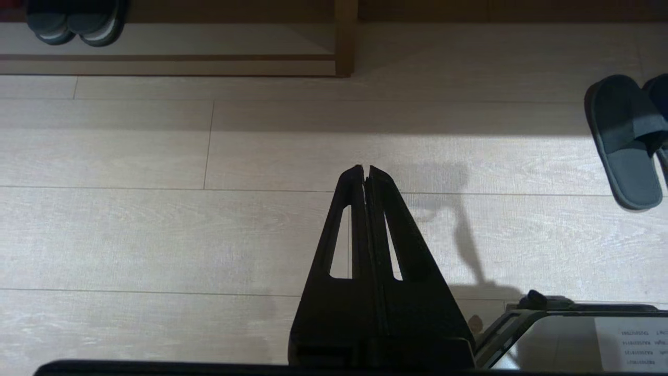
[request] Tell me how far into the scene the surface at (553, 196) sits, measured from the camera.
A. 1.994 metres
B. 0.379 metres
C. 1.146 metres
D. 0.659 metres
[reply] D
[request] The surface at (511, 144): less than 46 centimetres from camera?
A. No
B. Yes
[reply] A
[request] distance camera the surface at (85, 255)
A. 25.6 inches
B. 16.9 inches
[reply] A
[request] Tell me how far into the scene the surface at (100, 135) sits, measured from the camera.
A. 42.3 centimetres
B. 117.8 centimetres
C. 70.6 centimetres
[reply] C
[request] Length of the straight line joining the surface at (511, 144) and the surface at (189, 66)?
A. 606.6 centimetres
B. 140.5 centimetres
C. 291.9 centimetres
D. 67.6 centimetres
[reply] D
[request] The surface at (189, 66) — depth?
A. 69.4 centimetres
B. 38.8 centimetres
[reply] A
